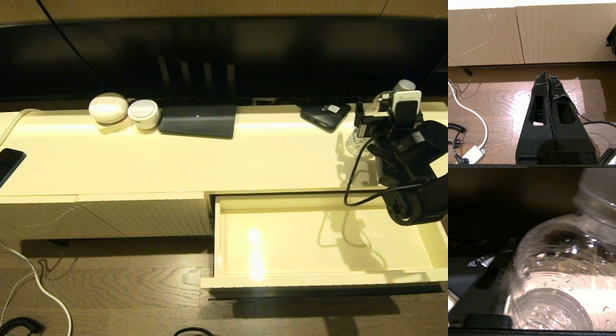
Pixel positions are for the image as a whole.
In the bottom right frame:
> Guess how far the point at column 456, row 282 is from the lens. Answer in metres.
About 0.191 metres from the camera.
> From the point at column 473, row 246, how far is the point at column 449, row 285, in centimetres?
8.7 centimetres
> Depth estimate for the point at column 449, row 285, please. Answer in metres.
Estimated at 0.186 metres.
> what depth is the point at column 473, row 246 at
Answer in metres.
Looks like 0.258 metres.
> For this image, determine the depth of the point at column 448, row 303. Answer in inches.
Depth: 7.7 inches.
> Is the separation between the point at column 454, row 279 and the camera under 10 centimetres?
no
